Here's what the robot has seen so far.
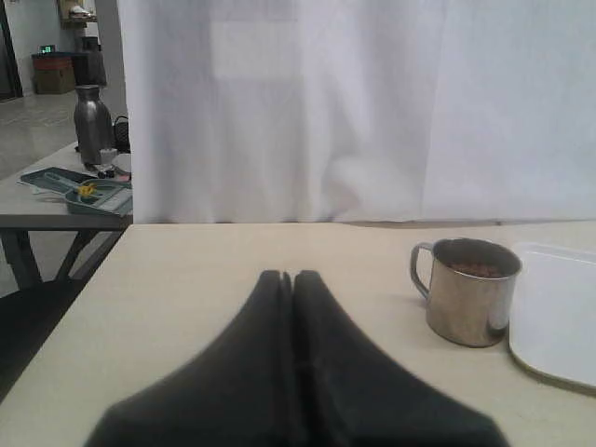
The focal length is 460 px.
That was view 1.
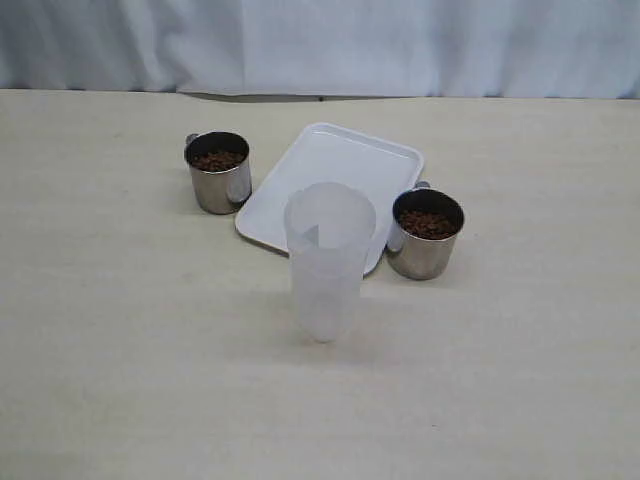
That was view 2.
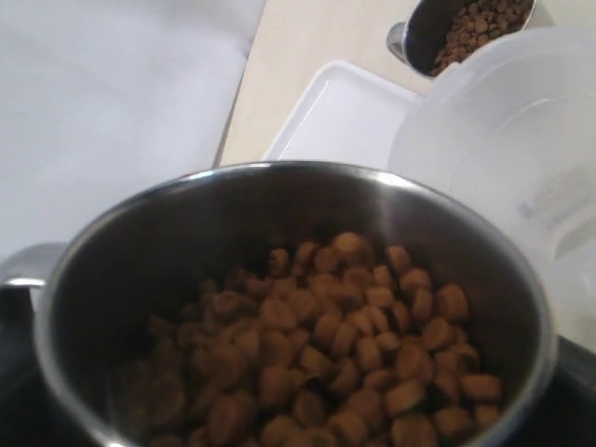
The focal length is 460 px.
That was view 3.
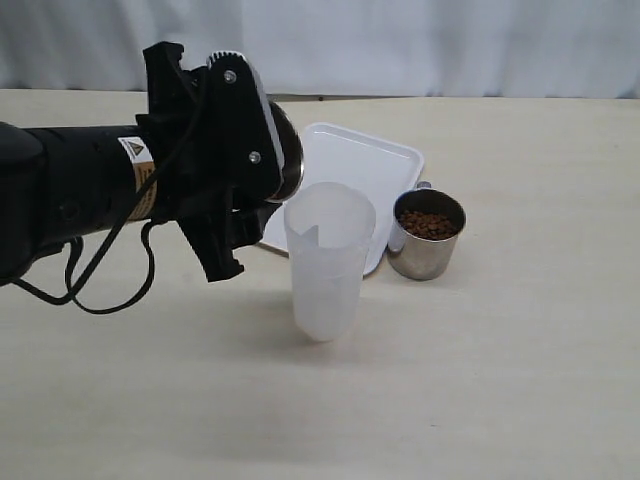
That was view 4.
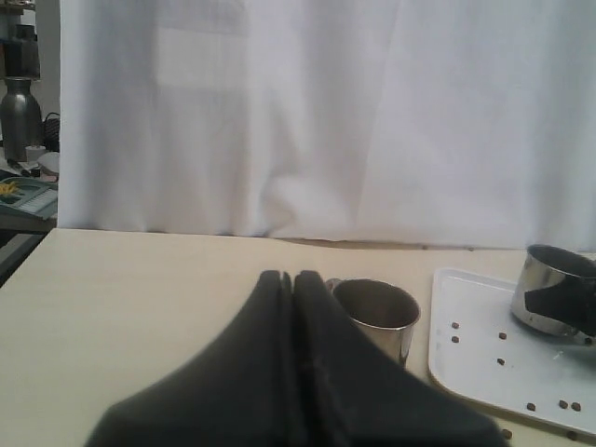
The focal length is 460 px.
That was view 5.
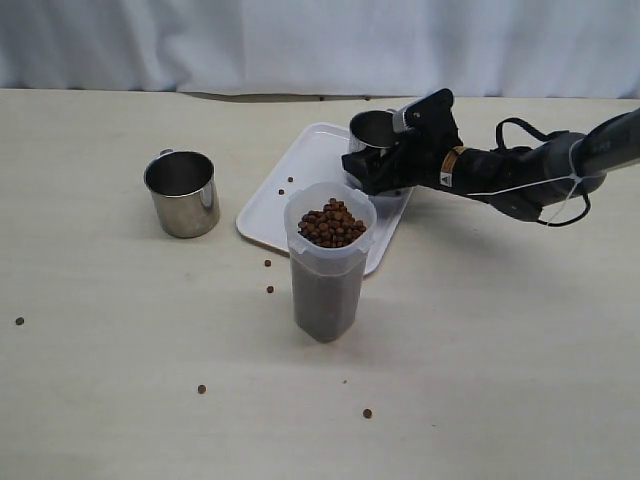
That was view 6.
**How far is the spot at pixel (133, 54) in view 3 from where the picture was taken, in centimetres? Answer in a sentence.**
Measured from the camera, the spot at pixel (133, 54) in view 3 is 49.5 cm away.

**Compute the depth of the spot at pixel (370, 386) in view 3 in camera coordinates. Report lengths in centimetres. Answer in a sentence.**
The camera sees the spot at pixel (370, 386) in view 3 at a depth of 6.5 cm.

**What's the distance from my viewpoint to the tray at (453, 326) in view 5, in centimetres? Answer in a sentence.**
From where the picture was taken, the tray at (453, 326) in view 5 is about 53.6 cm away.

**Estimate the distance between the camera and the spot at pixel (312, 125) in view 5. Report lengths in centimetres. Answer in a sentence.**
The depth of the spot at pixel (312, 125) in view 5 is 64.7 cm.

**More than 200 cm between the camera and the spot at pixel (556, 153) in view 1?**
no

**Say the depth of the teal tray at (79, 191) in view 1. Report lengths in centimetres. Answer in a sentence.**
The scene depth at the teal tray at (79, 191) in view 1 is 82.2 cm.

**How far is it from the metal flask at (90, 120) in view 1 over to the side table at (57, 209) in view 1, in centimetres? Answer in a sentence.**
The actual distance between the metal flask at (90, 120) in view 1 and the side table at (57, 209) in view 1 is close to 30.0 cm.

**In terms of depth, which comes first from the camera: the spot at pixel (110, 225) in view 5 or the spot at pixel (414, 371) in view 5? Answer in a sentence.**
Comparing how far the spot at pixel (110, 225) in view 5 and the spot at pixel (414, 371) in view 5 are from the camera, the nearer is the spot at pixel (414, 371) in view 5.

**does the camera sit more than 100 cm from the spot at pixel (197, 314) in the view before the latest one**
no

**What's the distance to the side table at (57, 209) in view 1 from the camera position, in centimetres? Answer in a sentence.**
From the lens, the side table at (57, 209) in view 1 is about 79.7 cm away.

